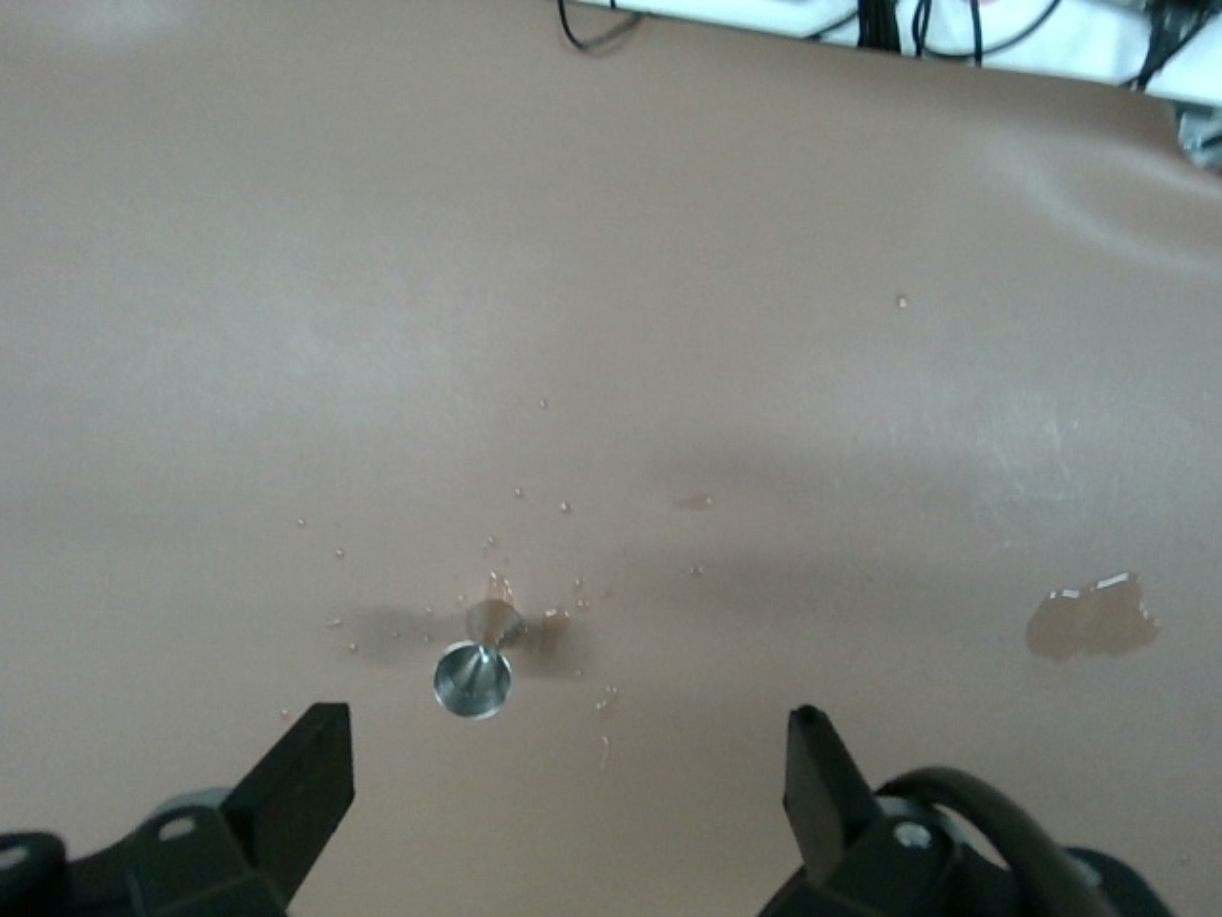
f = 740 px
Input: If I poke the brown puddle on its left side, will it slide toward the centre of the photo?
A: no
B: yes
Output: A
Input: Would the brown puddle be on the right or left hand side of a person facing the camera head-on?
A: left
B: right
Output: A
